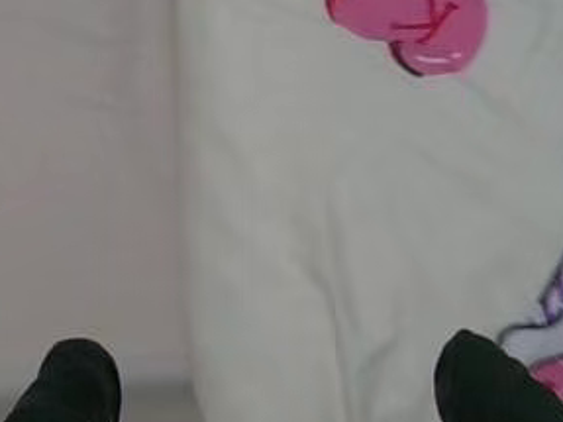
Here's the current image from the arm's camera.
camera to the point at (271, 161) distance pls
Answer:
34.9 centimetres
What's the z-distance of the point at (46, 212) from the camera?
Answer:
40.5 centimetres
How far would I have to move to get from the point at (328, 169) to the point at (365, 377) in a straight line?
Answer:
8.9 centimetres
